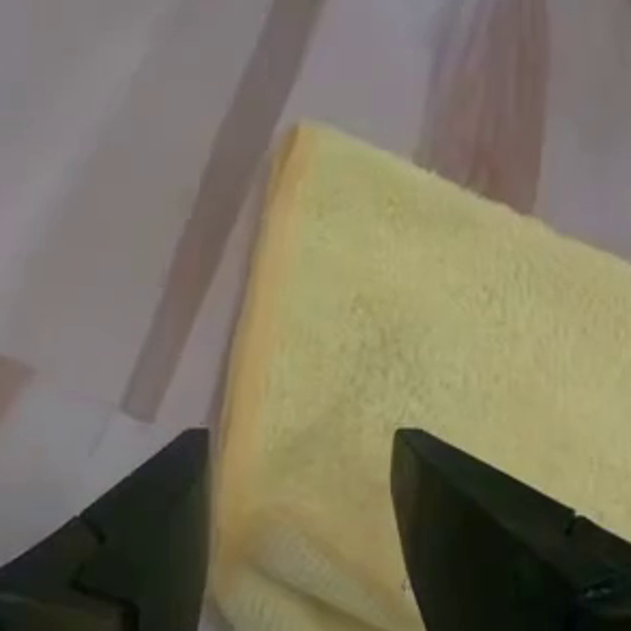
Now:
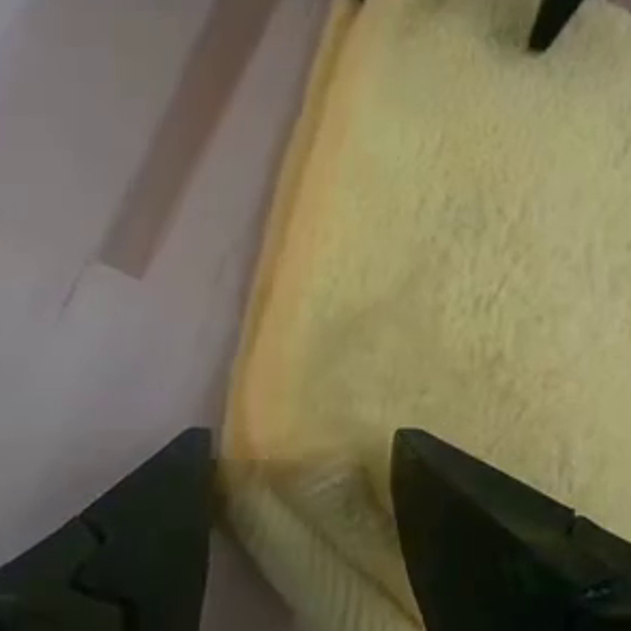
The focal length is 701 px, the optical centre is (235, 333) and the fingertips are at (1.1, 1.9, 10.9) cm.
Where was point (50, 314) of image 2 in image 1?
[83, 452]
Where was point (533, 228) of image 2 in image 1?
[424, 367]
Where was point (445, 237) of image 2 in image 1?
[360, 375]
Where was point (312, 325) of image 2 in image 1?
[264, 445]
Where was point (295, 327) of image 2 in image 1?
[251, 447]
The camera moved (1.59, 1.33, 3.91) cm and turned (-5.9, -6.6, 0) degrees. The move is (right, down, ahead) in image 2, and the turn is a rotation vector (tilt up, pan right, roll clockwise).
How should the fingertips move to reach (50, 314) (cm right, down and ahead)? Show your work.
Same point in image 1: (83, 452)
Lens distortion: small
Without the rotation = (83, 452) rotated by (5.9, 6.6, 0) degrees = (167, 377)
Shift in x = 167 - 50 = 117 px
Pixels from centre = 167 - 235 = -68 px
Depth = (focal length * move right - pixels from centre * move ahead) / shift = (701 * 1.59 - (-68) * 3.91) / 117 = (1114.59 - (-265.88)) / 117 = 1380.47 / 117 = 11.8 cm
Right of the camera = (x - centre x) * depth / focal length = (50 - 235) * 11.8 / 701 = -3.1 cm
Down from the camera = (y - centre y) * depth / focal length = (314 - 333) * 11.8 / 701 = -0.3 cm
Offset = (right, down, depth) - fingertips = (-3.1, -0.3, 11.8) - (1.1, 1.9, 10.9) = (-4.2, -2.2, 0.9) cm
Between the fingers? no
